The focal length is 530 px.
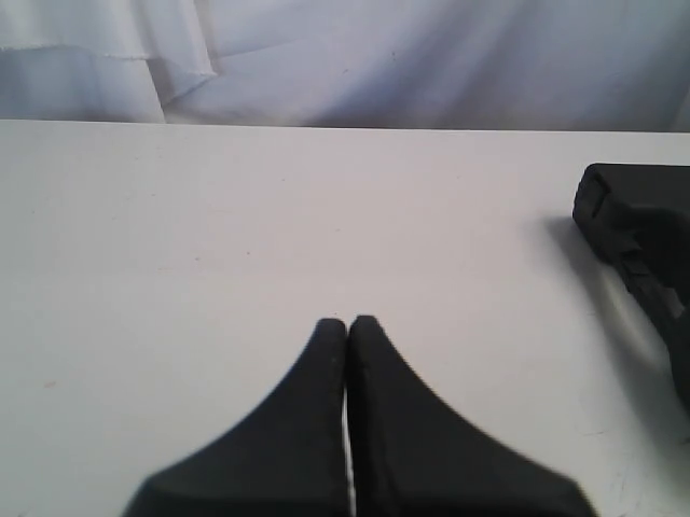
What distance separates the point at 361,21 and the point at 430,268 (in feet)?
1.506

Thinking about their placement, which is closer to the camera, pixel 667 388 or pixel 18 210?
pixel 667 388

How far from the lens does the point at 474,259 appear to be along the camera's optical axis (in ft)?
1.478

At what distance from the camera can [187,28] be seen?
776 mm

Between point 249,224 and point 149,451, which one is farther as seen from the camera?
point 249,224

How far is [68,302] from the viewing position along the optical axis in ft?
1.344

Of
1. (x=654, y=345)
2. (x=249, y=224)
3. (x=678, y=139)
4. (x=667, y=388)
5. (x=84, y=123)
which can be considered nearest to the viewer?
(x=667, y=388)

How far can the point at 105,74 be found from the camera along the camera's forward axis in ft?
2.548

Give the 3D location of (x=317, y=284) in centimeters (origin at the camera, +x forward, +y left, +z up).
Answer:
(42.3, 2.0, -4.0)

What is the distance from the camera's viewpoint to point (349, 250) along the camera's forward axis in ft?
1.518

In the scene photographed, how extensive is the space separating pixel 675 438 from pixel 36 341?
41.2 centimetres

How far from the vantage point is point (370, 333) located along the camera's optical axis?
107mm

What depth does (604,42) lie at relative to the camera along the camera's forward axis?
0.764 meters

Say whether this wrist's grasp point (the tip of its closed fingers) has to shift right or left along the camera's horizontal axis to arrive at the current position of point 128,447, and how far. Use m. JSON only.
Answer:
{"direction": "left", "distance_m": 0.123}

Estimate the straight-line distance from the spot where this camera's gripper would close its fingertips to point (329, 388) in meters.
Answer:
0.037

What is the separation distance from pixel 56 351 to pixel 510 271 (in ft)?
1.126

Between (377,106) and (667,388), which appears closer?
(667,388)

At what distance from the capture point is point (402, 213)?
1.682 ft

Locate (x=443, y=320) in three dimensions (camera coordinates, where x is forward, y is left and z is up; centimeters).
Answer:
(38.7, -7.3, -6.3)

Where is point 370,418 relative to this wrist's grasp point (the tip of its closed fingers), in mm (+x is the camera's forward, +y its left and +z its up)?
(-44, -2, 6)

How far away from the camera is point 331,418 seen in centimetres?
7.5

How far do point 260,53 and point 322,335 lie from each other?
764mm

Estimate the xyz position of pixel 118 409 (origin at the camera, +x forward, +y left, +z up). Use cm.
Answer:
(32.6, 13.7, -10.7)

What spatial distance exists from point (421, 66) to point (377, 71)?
64mm

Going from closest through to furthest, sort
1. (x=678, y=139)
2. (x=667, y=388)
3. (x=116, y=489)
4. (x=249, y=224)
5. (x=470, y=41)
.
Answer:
(x=116, y=489) → (x=667, y=388) → (x=249, y=224) → (x=678, y=139) → (x=470, y=41)

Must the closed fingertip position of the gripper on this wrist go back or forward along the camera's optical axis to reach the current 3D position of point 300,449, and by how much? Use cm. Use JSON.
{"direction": "back", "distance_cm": 5.5}

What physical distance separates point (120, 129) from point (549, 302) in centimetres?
56.2
